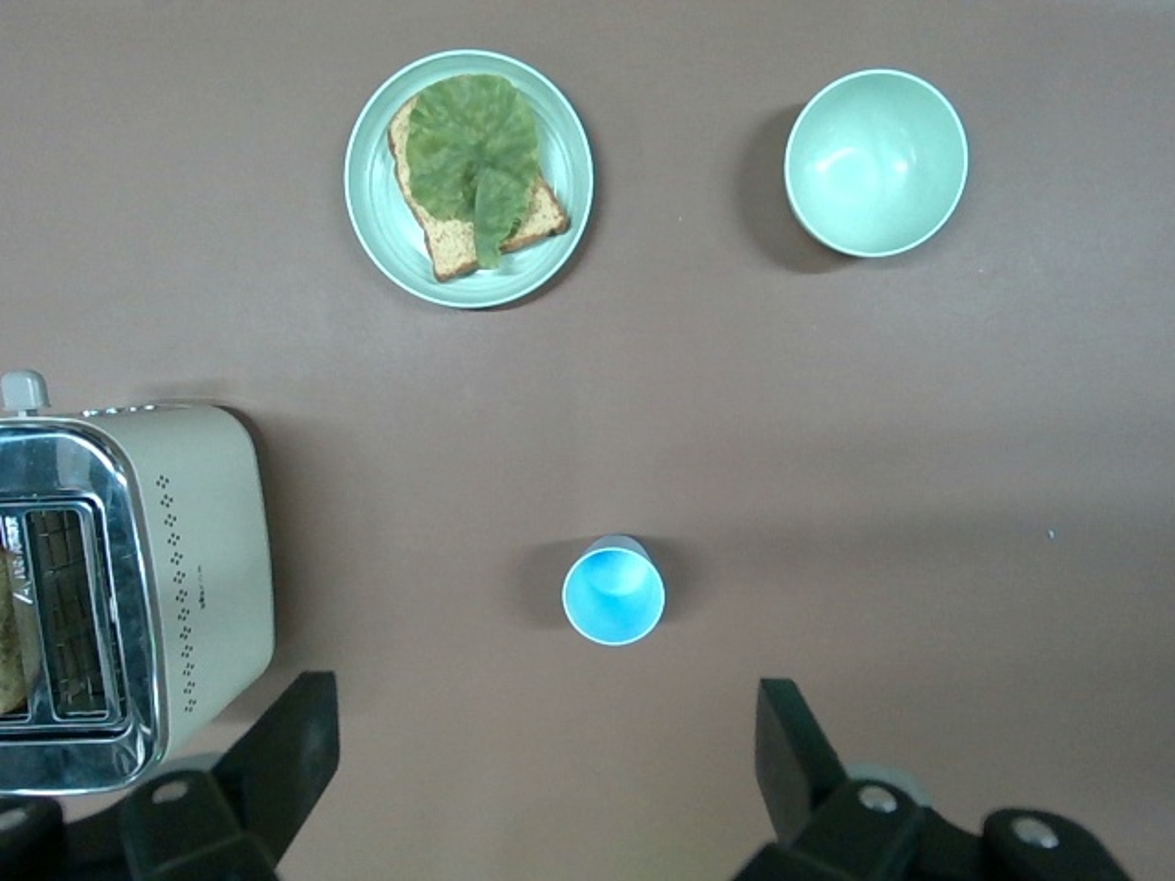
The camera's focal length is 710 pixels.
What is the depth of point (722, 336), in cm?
59.5
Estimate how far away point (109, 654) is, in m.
0.460
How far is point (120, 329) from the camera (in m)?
0.607
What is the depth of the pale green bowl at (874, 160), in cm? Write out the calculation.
Physical span ~ 13.5 cm
Edges: (875, 70), (875, 256)
Span in pixels = 256 - 70 = 186 px
Depth = focal length * physical span / span in pixels = 710 * 13.5 / 186 = 51.5 cm
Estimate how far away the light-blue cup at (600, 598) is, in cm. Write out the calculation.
Physical span ~ 8.1 cm
Edges: (568, 614), (655, 571)
Span in pixels = sqrt((655 - 568)**2 + (614 - 571)**2) = 97 px
Depth = focal length * physical span / span in pixels = 710 * 8.1 / 97 = 59.3 cm
